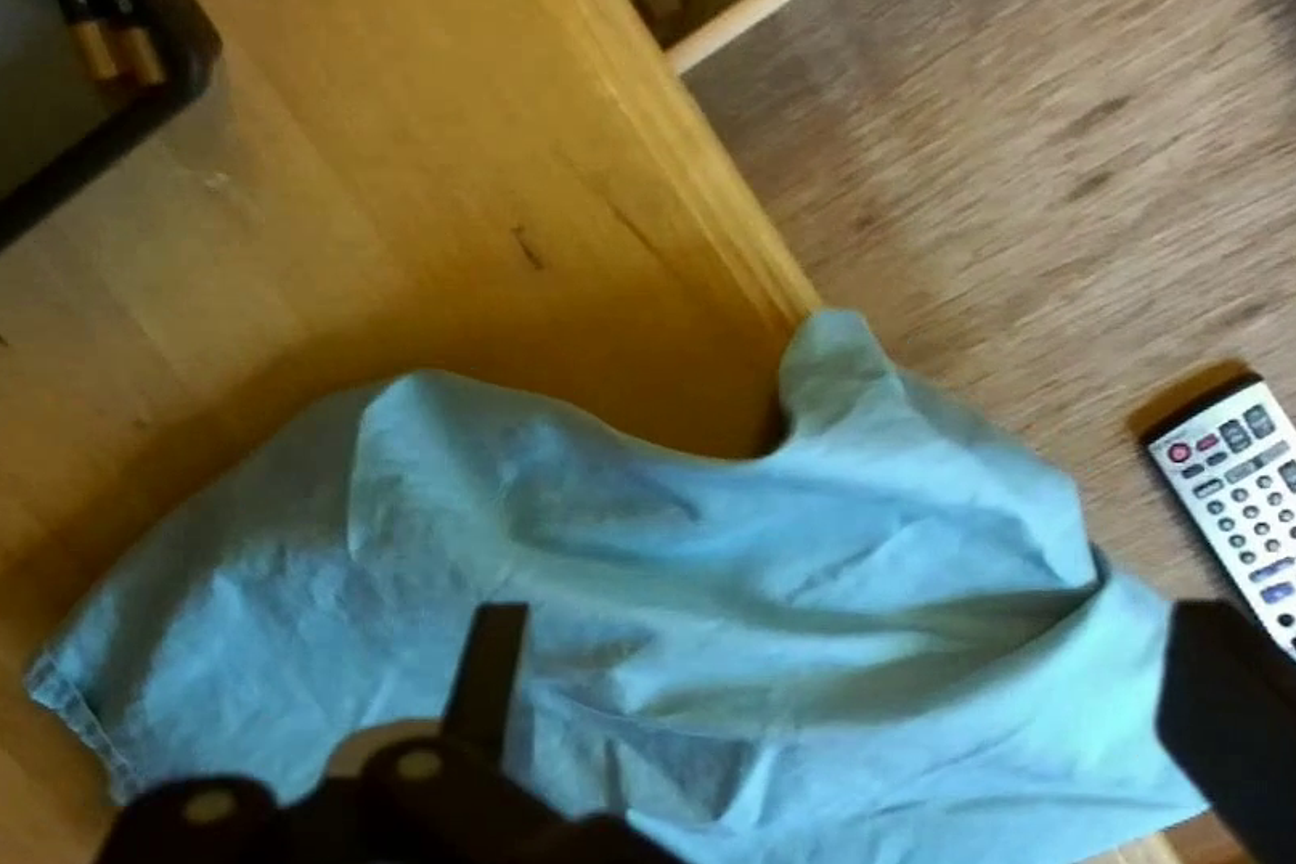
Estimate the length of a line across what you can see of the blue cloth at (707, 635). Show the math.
Real span ≈ 34.4 cm
Edges: (75, 729), (1127, 574)
Span in the image = sqrt((1127 - 75)^2 + (729 - 574)^2) = 1063 px
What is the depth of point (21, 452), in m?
0.415
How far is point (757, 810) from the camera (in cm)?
36.4
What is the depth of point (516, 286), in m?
0.367
